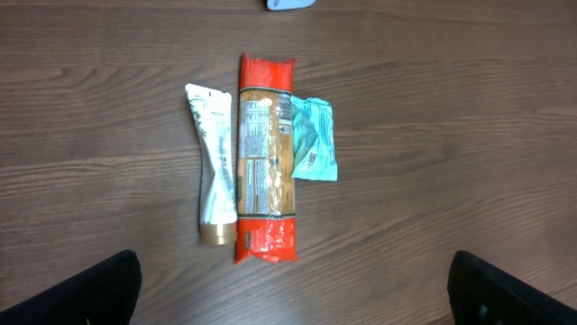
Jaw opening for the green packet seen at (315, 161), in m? 0.060m
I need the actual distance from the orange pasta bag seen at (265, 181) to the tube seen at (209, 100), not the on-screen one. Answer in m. 0.134m
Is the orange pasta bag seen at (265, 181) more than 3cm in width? Yes
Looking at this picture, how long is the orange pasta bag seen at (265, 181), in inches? 11.2in
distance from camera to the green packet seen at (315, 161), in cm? 43.8cm
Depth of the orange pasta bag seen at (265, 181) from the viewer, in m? 0.405m
